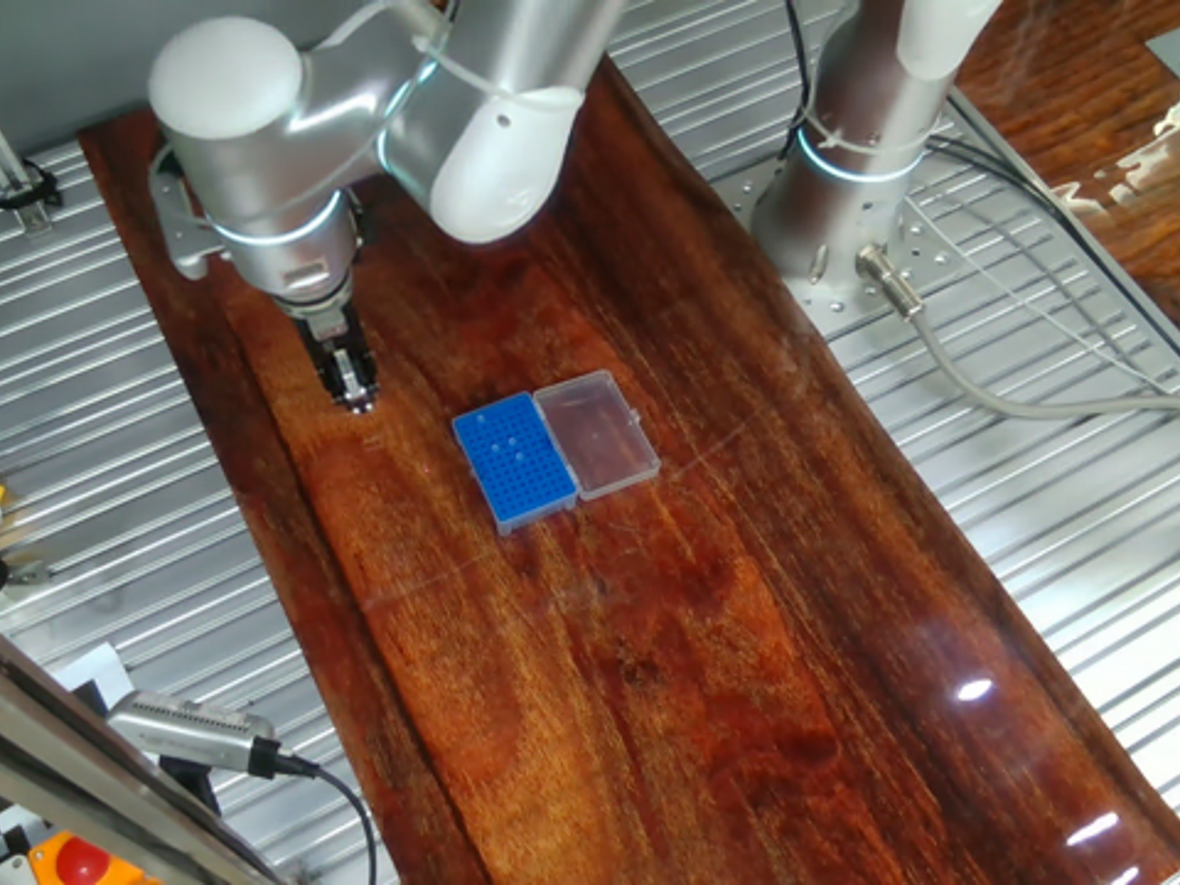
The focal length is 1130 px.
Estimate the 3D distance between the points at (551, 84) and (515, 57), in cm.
2.8
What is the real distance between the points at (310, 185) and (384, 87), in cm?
9.3
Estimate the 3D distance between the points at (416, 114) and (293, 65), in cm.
8.0
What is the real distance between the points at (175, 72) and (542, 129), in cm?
21.9
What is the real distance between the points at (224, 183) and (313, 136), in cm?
6.7
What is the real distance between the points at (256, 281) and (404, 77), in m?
0.213
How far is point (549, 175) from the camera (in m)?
0.749
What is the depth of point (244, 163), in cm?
72.2
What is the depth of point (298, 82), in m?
0.703
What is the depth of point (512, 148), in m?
0.705
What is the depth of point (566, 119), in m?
0.720
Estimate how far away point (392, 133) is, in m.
0.735
